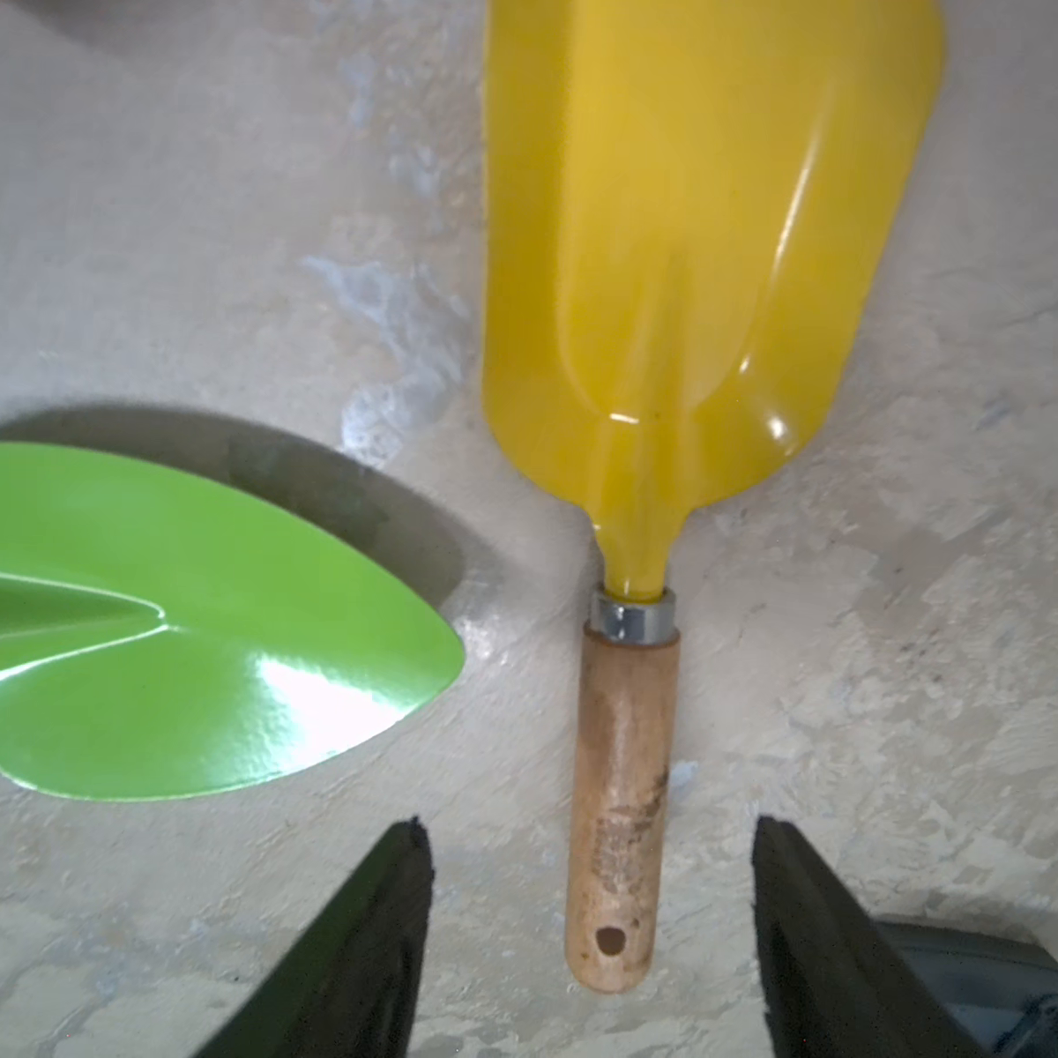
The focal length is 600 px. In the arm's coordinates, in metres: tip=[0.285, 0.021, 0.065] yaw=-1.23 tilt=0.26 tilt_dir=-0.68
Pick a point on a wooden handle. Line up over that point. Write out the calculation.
Wooden handle: at (625, 777)
Spot straight below the gripper: (543, 669)
Gap right in the picture ≈ 0.014 m
Gap up in the picture ≈ -0.011 m
Picture right, in the arm's axes = (cos(yaw), sin(yaw)) = (cos(-1.23), sin(-1.23)) = (0.334, -0.942)
Picture up, in the arm's axes = (-sin(yaw), cos(yaw)) = (0.942, 0.334)
Move = gap right × picture right + gap up × picture up = 0.014 × (0.334, -0.942) + (-0.011) × (0.942, 0.334) = (-0.006, -0.017) m
New position = tip + move = (0.285, 0.021) + (-0.006, -0.017) = (0.279, 0.004) m
Distance to move = √((-0.006)² + (-0.017)²) = 0.018 m
Lined up already (within 0.02 m)? 0.018 < 0.02, so yes
